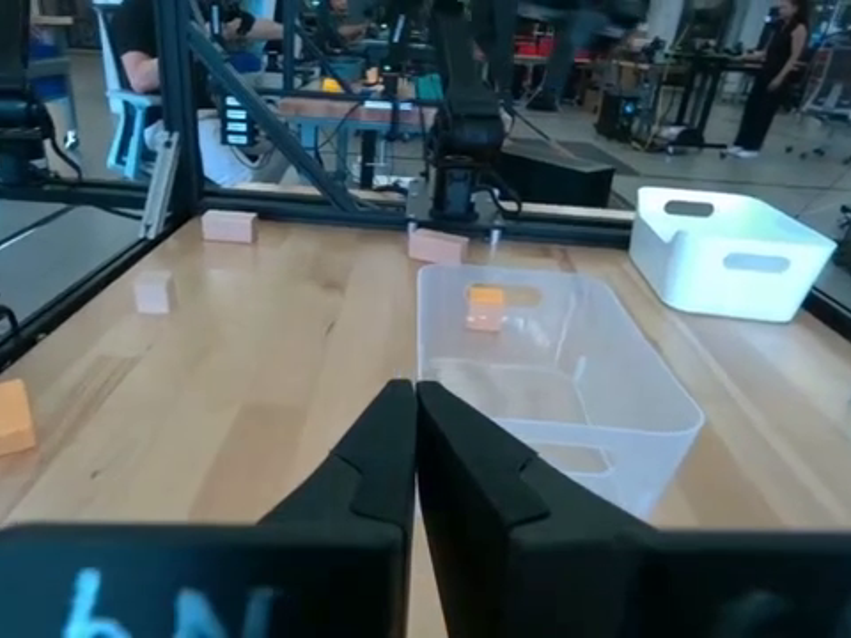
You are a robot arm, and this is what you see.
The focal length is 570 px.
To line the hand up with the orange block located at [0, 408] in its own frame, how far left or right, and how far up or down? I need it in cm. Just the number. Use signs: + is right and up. -23.5, -12.5
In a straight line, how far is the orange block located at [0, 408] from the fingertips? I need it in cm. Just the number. 34.4
